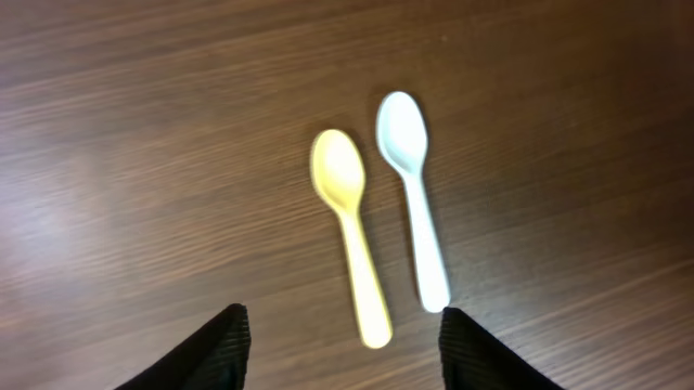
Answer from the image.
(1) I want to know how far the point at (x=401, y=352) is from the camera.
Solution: It's roughly 27 centimeters from the lens.
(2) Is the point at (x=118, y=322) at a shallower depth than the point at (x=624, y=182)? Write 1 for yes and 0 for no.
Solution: 1
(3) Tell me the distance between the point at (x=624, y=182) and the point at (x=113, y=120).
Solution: Roughly 37 centimeters in a straight line.
